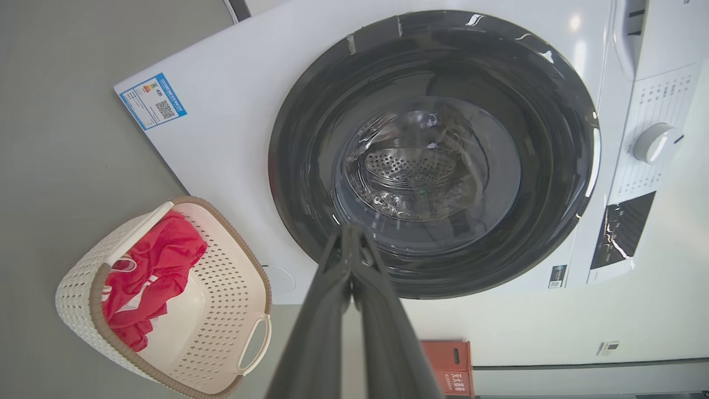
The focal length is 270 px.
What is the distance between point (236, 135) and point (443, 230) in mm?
413

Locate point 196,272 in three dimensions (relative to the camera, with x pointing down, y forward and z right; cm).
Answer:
(17.1, 55.1, -32.1)

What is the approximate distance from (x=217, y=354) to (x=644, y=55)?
2.561ft

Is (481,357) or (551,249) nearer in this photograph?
(551,249)

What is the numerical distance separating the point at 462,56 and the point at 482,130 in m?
0.123

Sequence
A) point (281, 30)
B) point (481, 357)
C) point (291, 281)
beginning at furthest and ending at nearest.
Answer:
point (481, 357) > point (291, 281) > point (281, 30)

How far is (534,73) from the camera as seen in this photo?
30.7cm

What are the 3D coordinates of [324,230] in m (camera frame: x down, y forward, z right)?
(0.076, 0.512, -0.053)

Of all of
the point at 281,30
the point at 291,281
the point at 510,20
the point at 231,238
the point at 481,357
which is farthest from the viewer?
the point at 481,357

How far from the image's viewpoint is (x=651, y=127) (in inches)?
13.75

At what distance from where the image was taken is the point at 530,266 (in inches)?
17.94

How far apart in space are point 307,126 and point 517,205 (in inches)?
13.92

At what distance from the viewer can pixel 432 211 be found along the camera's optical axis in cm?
52.3

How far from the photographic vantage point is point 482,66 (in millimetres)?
316

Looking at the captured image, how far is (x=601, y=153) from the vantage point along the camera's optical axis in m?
0.378

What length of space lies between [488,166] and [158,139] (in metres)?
0.579

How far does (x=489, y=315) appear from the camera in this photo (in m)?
1.268

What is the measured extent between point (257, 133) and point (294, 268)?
0.339 metres

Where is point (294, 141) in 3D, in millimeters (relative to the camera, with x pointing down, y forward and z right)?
(-75, 414, -88)

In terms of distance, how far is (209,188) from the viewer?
53.4cm

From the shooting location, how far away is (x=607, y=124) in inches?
14.01

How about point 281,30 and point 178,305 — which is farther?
point 178,305

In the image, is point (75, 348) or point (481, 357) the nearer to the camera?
point (75, 348)
